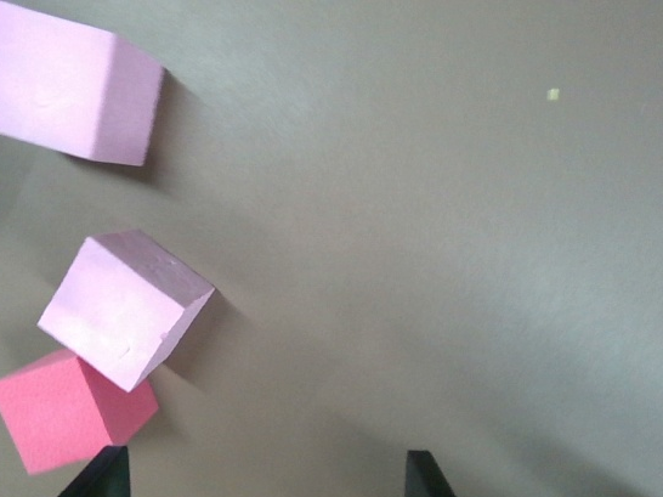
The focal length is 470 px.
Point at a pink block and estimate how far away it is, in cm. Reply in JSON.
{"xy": [128, 298], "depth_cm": 24.6}
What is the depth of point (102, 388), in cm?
27.0
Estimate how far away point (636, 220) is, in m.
0.269
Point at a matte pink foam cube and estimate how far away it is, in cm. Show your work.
Pixel: (66, 85)
Endpoints: (47, 146), (82, 24)
Size in pixels = √((82 − 47)² + (146 − 24)²) = 127 px
Real size ≈ 5.9 cm
Depth = focal length × real size / size in pixels = 470 × 5.9 / 127 = 21.8 cm
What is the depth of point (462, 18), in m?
0.255
